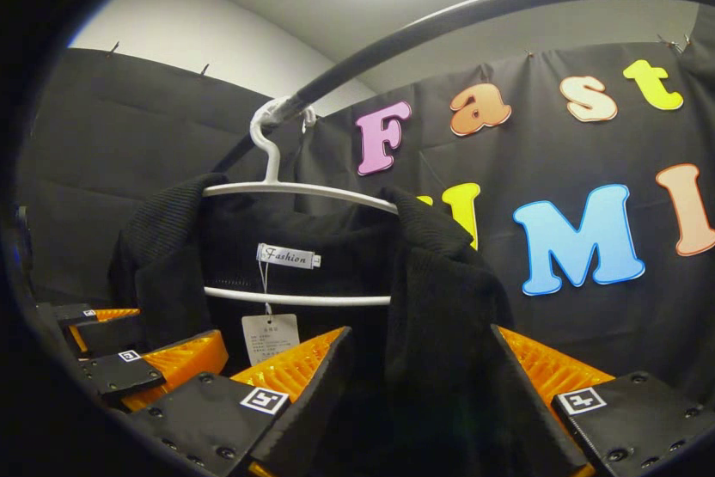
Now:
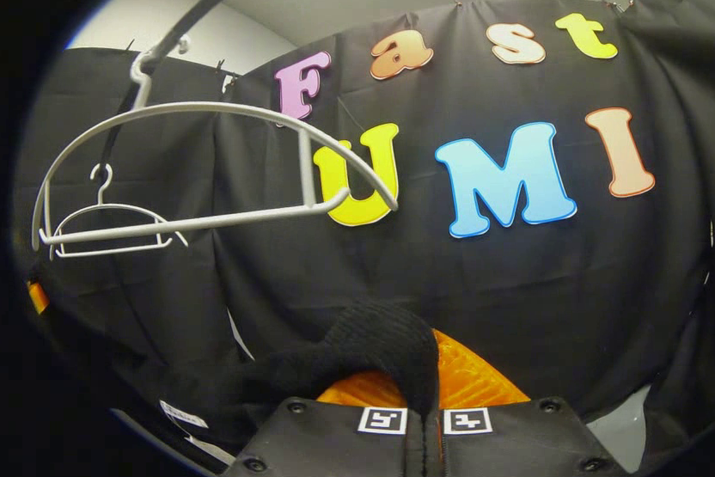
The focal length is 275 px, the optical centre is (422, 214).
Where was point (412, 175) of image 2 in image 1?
[491, 235]
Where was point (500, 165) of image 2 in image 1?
[575, 227]
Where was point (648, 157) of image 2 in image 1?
[713, 214]
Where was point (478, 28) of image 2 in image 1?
[551, 82]
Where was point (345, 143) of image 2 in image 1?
[427, 198]
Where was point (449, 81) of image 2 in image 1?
[526, 139]
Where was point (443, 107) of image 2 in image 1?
[521, 167]
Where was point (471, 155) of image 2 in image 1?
[548, 217]
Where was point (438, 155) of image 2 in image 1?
[516, 216]
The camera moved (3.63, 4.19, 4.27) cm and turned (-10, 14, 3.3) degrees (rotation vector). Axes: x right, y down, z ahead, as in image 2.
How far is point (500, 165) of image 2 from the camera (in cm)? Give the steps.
Match in image 1: (575, 227)
Lens distortion: too large to triangulate
Depth by eye ~ 69.4 cm
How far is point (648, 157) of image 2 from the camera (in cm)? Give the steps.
Match in image 1: (713, 214)
Lens distortion: too large to triangulate
Depth by eye ~ 57.6 cm
